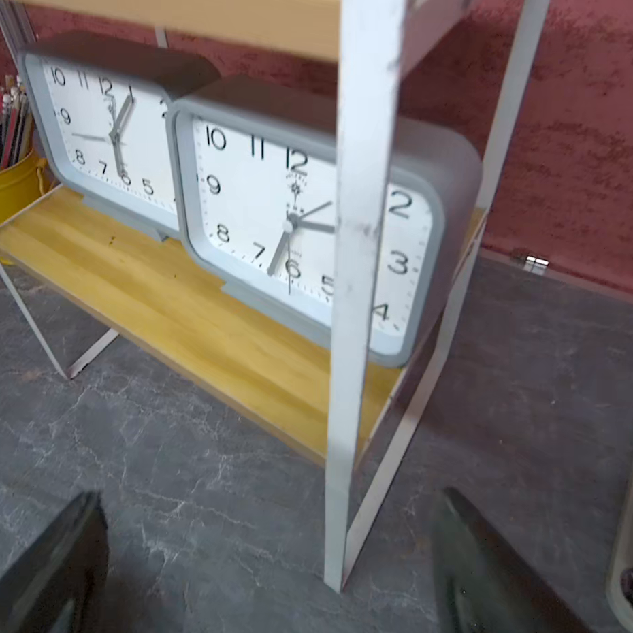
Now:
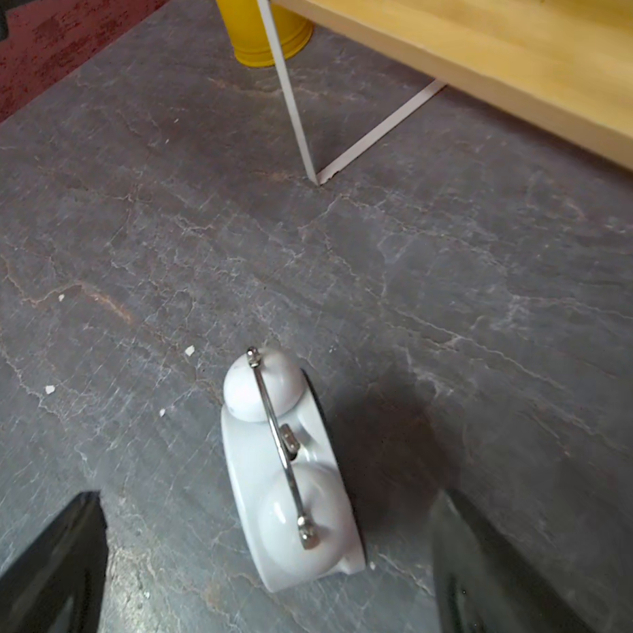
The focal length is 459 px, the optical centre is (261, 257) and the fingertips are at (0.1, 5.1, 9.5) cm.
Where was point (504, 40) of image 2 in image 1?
[151, 308]
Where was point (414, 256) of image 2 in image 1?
[149, 435]
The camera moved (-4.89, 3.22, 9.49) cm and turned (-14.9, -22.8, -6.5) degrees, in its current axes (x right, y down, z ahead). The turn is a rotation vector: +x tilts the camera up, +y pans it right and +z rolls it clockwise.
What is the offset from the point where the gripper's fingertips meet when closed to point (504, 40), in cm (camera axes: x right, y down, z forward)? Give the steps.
Match in image 1: (151, 308)
Lens distortion: small
With the camera's turn undone = (151, 308) rotated by (14.9, 22.8, 6.5) degrees = (339, 184)
Parallax in x = 339 - 504 = -165 px
Pixels from centre = 339 - 261 = 78 px
Depth = (focal length × move right - pixels from centre × move ahead) / parallax = (459 × (-4.89) - 78 × 9.49) / (-165) = (-2244.51 - 740.22) / (-165) = -2984.73 / (-165) = 18.1 cm
Right of the camera ≈ 9.6 cm
Down from the camera ≈ -8.0 cm
From the fingertips = (right, down, depth) - fingertips = (9.6, -8.0, 18.1) - (0.1, 5.1, 9.5) = (9.5, -13.1, 8.6) cm
Is that point where the fingertips would close? no
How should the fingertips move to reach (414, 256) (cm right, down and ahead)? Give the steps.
Match in image 1: (149, 435)
Lens distortion: small
With the camera's turn undone = (149, 435) rotated by (14.9, 22.8, 6.5) degrees = (325, 302)
Parallax in x = 325 - 414 = -89 px
Pixels from centre = 325 - 261 = 64 px
Depth = (focal length × move right - pixels from centre × move ahead) / parallax = (459 × (-4.89) - 64 × 9.49) / (-89) = (-2244.51 - 607.36) / (-89) = -2851.87 / (-89) = 32.0 cm
Right of the camera = (x - centre x) × depth / focal length = (414 - 261) × 32.0 / 459 = 10.7 cm
Down from the camera = (y - centre y) × depth / focal length = (256 - 257) × 32.0 / 459 = -0.1 cm
From the fingertips = (right, down, depth) - fingertips = (10.7, -0.1, 32.0) - (0.1, 5.1, 9.5) = (10.6, -5.2, 22.5) cm
Is that point where the fingertips would close? no
